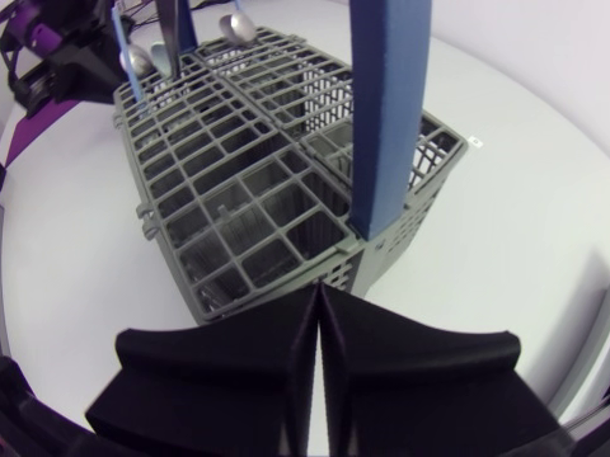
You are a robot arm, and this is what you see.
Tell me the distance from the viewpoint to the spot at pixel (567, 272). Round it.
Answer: about 20 centimeters
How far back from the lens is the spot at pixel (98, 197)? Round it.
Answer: about 28 centimeters
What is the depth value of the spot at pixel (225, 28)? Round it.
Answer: about 18 centimeters
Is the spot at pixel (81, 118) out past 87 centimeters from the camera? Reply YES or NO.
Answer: NO
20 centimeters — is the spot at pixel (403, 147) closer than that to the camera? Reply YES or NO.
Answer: YES
